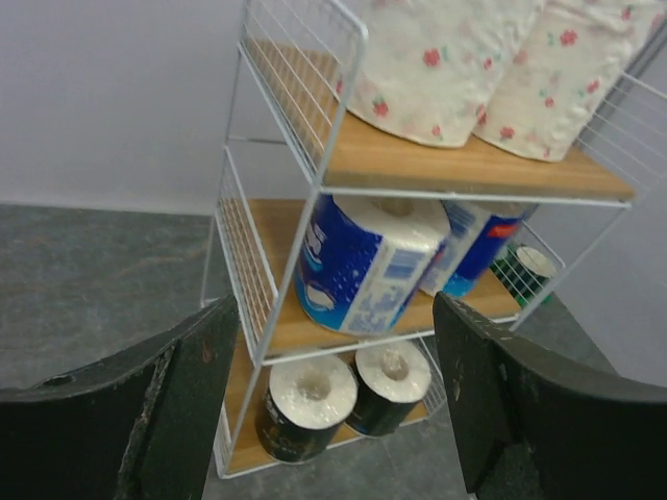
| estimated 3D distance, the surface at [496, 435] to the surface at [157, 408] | 0.073 meters |
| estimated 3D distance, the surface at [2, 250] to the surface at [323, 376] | 0.503 meters |
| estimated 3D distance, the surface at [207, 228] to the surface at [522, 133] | 0.581 meters |
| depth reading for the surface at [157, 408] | 0.082 meters |
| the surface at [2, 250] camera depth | 0.581 meters |
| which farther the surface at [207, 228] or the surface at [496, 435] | The surface at [207, 228] |
